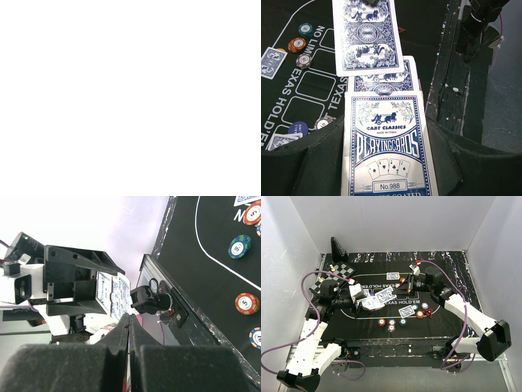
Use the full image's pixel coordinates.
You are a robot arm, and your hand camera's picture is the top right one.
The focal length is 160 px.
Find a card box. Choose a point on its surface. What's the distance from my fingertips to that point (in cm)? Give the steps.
Where the fingertips would meet: pixel (386, 118), depth ≈ 14.9 cm
Card box: pixel (387, 155), depth ≈ 11.5 cm
Forward = object depth − fingertip depth = 11.5 − 14.9 = -3.4 cm
Right of the fingertips ≈ 0.1 cm
Down from the fingertips ≈ 2.2 cm
Distance = √(forward² + right² + down²) = √((-3.4)² + 0.1² + 2.2²) = 4.1 cm
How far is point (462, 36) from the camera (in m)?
0.510
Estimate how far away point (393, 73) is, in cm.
14.5
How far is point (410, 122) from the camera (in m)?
0.125
